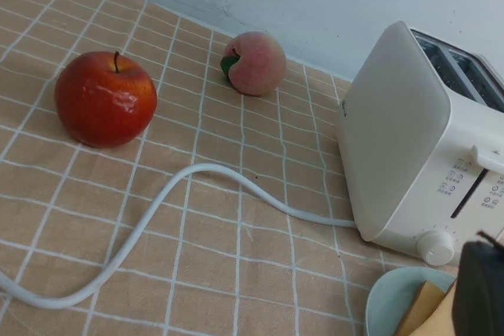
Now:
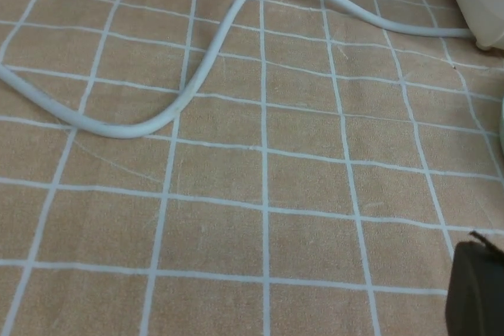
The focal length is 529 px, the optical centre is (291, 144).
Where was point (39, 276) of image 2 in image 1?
out of view
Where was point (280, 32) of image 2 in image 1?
[200, 212]
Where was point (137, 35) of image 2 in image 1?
[77, 209]
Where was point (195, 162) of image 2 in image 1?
[105, 335]
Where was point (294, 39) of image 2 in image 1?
[210, 220]
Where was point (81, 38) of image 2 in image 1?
[29, 209]
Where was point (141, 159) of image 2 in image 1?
[60, 329]
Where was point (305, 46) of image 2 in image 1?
[218, 227]
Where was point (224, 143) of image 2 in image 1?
[133, 318]
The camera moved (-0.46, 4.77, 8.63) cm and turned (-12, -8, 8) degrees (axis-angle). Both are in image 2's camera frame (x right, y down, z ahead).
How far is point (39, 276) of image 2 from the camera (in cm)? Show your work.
In image 1: out of view, so can't triangulate
Estimated depth ≈ 20.8 cm
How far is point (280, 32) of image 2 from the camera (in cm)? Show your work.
In image 1: (200, 212)
Lens distortion: small
With the camera's turn undone = (200, 212) rotated by (12, 8, -8) degrees = (278, 107)
Parallax in y = 107 − 32 = 75 px
Pixels from centre = 107 − 144 = -37 px
Depth = (focal length × move down − pixels from centre × move ahead) / parallax = (529 × 4.77 − (-37) × 8.63) / 75 = (2523.33 − (-319.31)) / 75 = 2842.64 / 75 = 37.9 cm
